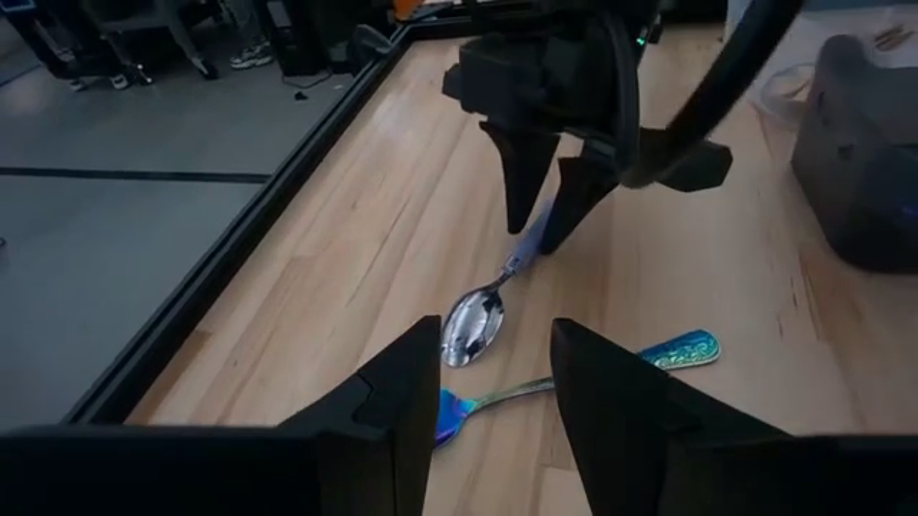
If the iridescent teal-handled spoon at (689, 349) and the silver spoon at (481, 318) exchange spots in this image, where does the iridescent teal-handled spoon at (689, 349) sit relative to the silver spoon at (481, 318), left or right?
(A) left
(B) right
(A)
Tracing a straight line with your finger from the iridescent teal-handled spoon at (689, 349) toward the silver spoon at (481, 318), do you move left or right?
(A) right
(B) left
(B)
